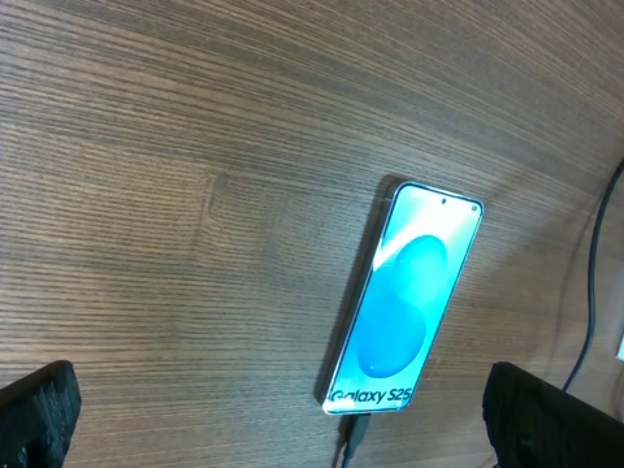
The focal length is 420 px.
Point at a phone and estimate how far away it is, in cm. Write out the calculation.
Position in the image: (434, 216)
Edges: (357, 413), (443, 191)
Span in pixels = √((443 - 357)² + (413 - 191)²) = 238 px
Physical span ≈ 14.4 cm
Depth = focal length × physical span / span in pixels = 420 × 14.4 / 238 = 25.4 cm
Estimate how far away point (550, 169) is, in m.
0.279
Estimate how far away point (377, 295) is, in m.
0.237
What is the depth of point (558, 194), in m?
0.292
